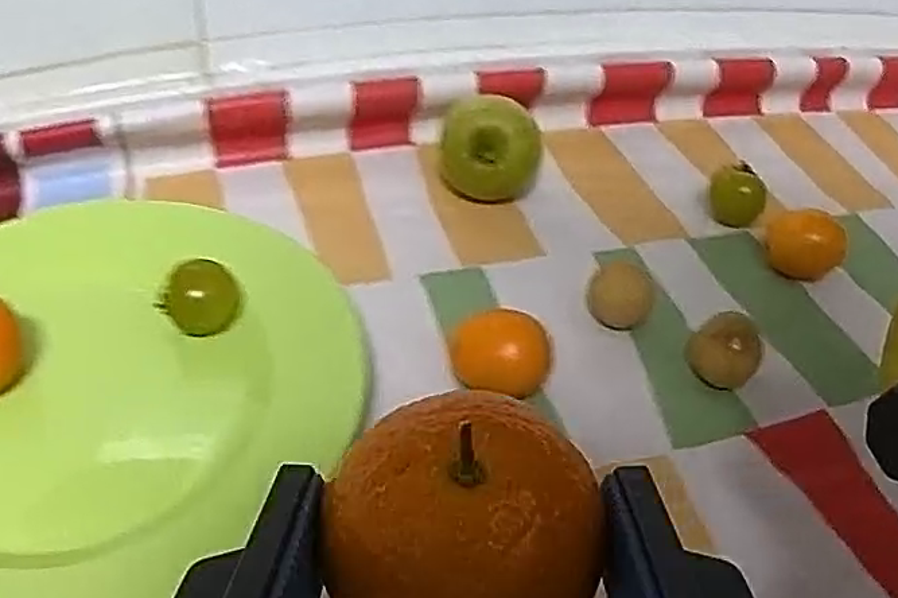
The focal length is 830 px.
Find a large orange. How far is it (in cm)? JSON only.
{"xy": [459, 519], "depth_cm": 9.6}
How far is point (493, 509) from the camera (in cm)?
9.7
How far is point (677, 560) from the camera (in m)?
0.094
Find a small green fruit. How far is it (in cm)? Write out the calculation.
Location: (489, 136)
Edges: (490, 94), (490, 201)
Apparent size = 201 − 94 = 107 px
True size ≈ 4.9 cm
Distance from the camera = focal length × true size / apparent size = 830 × 4.9 / 107 = 38.0 cm
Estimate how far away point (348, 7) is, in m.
0.400
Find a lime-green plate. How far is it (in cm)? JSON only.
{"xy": [49, 513], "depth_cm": 23.1}
